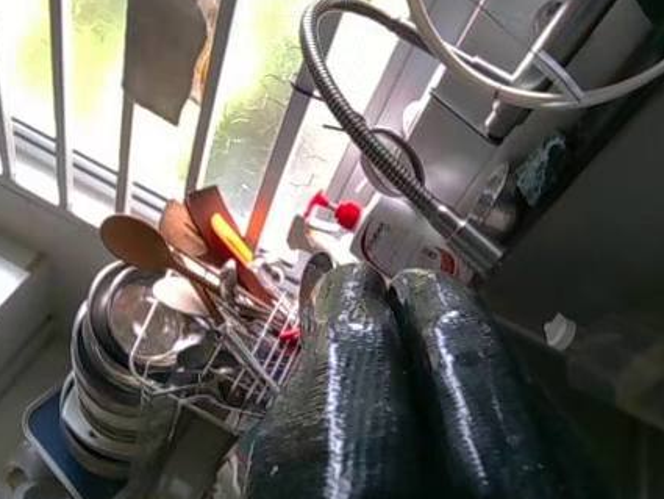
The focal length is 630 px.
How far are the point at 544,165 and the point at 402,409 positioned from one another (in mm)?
522

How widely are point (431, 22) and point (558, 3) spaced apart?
4.10 inches

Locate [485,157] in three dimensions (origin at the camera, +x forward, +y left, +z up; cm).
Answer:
(62.6, -15.3, 9.3)

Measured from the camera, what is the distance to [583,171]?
0.526m

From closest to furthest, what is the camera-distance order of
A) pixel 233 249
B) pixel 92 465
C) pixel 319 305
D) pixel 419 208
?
pixel 319 305, pixel 419 208, pixel 233 249, pixel 92 465

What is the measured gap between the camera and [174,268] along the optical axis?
788mm

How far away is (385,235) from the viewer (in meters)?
0.674

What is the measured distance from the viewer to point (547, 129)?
56.0 cm

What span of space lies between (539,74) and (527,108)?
37 mm

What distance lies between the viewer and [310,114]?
0.738m

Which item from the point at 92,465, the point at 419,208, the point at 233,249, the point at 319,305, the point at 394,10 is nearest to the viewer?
the point at 319,305

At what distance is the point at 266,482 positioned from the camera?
0.059 metres

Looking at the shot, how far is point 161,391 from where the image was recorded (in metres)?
0.788

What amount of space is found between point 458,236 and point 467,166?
249mm

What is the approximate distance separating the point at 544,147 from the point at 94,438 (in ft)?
2.863

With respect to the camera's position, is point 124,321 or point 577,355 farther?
point 124,321

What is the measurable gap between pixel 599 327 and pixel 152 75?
0.580 m

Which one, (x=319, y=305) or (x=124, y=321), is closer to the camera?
(x=319, y=305)

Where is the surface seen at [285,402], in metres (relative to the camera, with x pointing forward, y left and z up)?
(0.065, 0.005, -0.016)

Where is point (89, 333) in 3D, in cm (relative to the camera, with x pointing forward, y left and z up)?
(86.6, 34.4, -12.0)

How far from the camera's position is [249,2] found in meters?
0.684

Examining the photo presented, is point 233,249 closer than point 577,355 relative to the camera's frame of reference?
No

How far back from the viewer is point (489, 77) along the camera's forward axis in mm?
521
